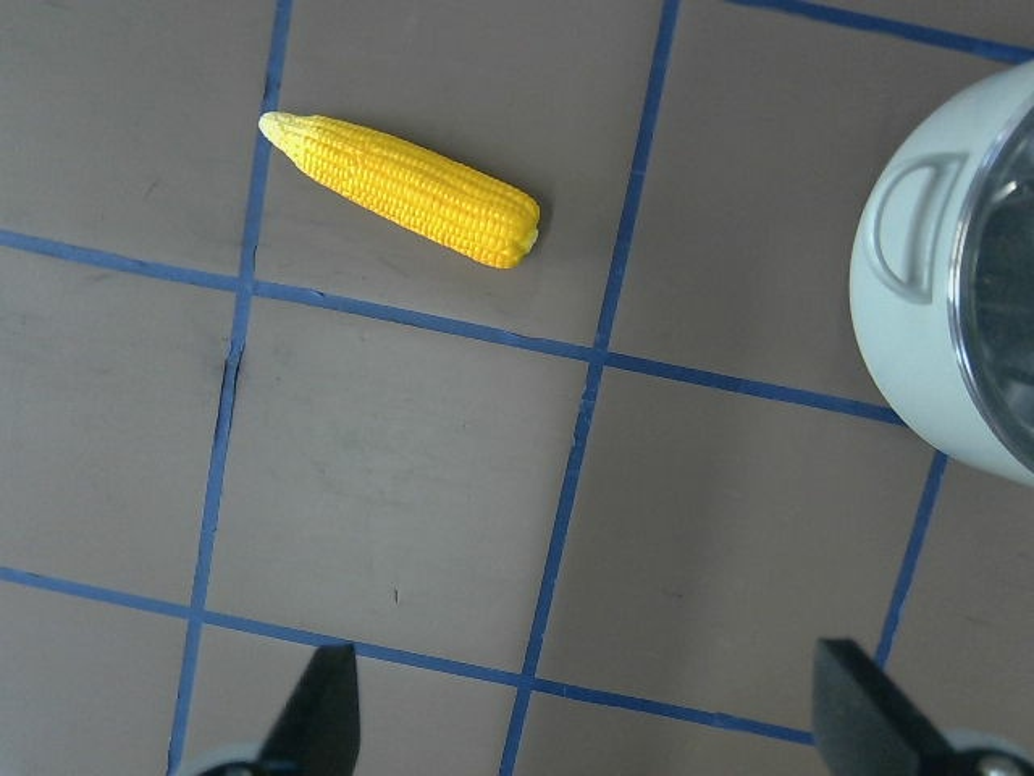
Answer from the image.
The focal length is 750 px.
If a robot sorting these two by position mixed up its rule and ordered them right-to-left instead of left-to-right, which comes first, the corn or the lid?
the lid
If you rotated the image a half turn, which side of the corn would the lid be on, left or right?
left
